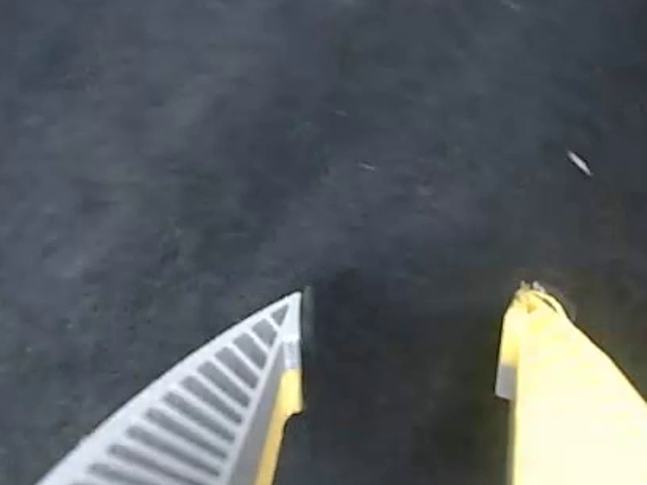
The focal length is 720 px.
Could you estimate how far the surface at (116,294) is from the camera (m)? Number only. 0.128
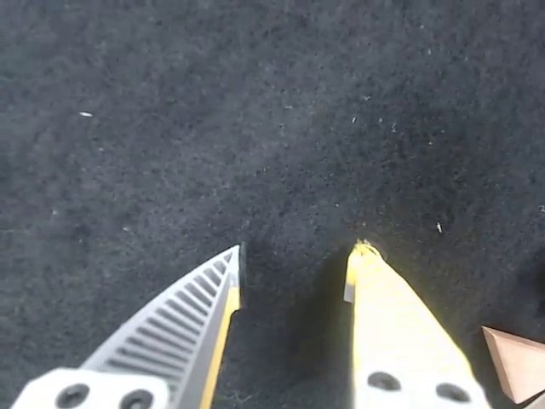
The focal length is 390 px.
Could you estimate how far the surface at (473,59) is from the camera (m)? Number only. 0.126
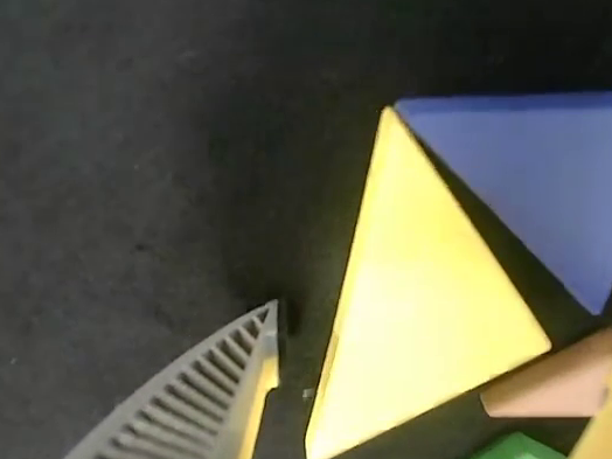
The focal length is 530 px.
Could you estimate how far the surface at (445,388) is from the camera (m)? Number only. 0.123
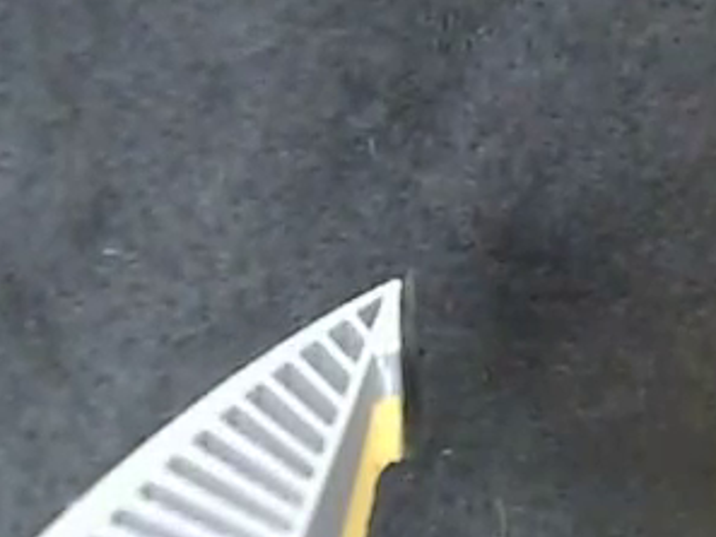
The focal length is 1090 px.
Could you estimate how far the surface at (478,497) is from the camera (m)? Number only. 0.145
